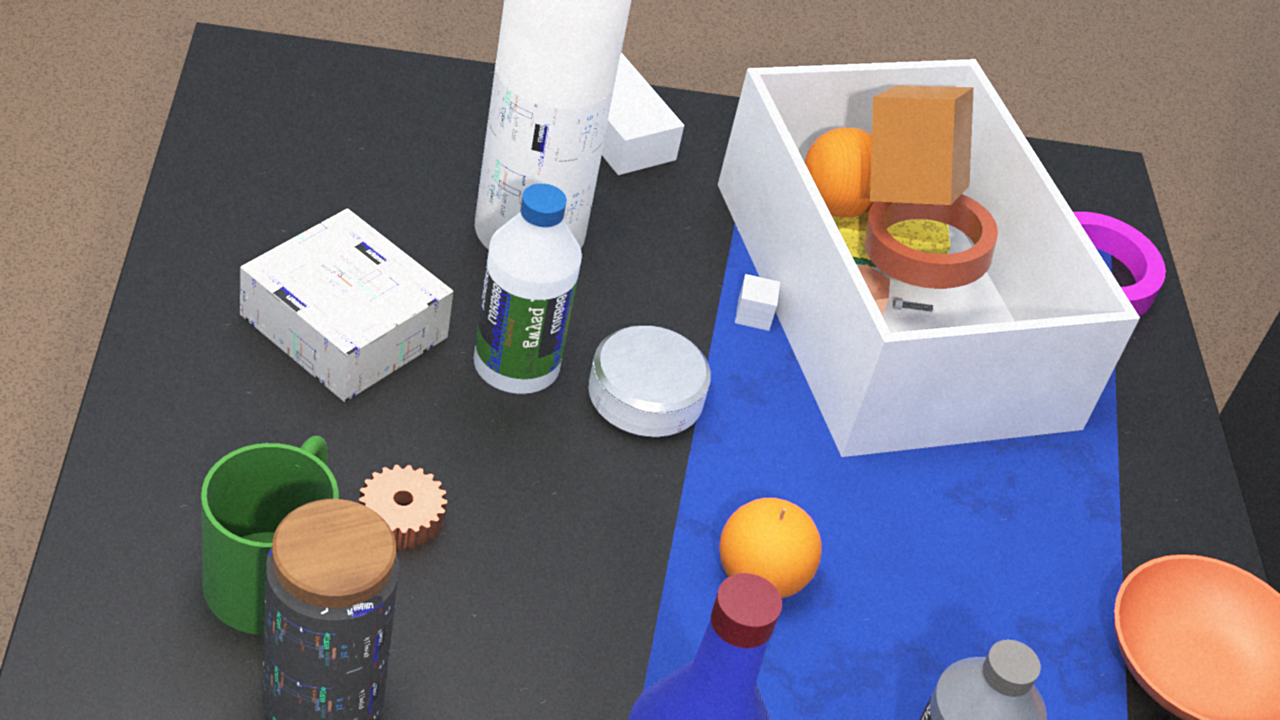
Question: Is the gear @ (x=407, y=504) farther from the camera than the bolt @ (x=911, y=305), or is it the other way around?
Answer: the bolt

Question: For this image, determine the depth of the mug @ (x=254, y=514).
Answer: 1.16 metres

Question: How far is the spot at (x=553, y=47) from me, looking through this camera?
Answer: 1.25 metres

